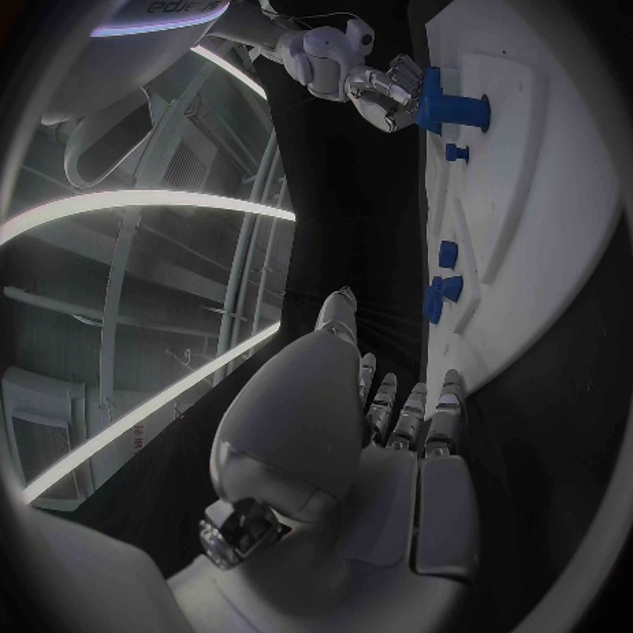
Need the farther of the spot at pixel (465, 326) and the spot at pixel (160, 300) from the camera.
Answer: the spot at pixel (160, 300)
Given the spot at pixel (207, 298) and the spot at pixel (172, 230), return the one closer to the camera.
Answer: the spot at pixel (172, 230)
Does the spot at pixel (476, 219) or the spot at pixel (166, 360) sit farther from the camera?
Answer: the spot at pixel (166, 360)
